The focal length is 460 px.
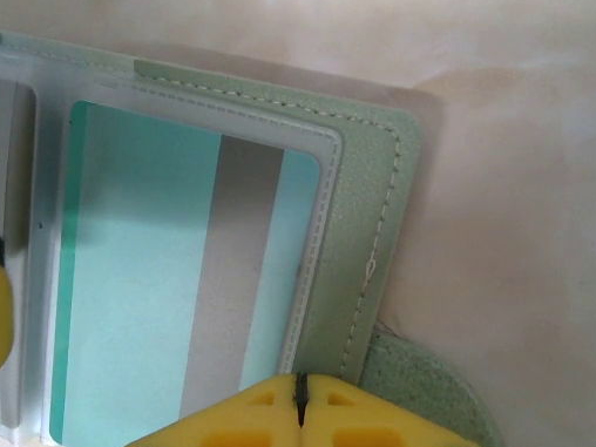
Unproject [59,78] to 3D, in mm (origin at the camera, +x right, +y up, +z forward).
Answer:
(-52, 32, 100)

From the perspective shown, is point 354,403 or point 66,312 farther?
point 66,312

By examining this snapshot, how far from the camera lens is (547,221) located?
0.077m

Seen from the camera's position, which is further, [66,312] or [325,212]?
[66,312]

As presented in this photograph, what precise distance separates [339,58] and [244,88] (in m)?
0.019

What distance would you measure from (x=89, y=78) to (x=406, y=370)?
8.8 cm

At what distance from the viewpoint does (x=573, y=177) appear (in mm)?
75

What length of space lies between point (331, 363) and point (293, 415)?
1.9 centimetres

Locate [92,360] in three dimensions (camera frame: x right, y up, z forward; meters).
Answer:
(-0.048, -0.032, 0.108)

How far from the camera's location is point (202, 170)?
0.091 metres

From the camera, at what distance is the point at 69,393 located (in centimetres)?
11.3

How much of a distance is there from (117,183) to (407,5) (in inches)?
2.62

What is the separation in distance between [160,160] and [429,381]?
0.068m

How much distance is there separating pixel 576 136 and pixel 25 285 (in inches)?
4.66

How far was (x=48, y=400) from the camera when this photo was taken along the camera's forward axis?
115mm

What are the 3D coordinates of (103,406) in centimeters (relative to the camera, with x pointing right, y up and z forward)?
(-4.7, -4.4, 11.0)

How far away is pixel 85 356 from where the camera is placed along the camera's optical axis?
0.356ft

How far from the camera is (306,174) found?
8.5 centimetres

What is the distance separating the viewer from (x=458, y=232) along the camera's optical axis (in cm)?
8.3

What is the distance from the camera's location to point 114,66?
3.78 inches
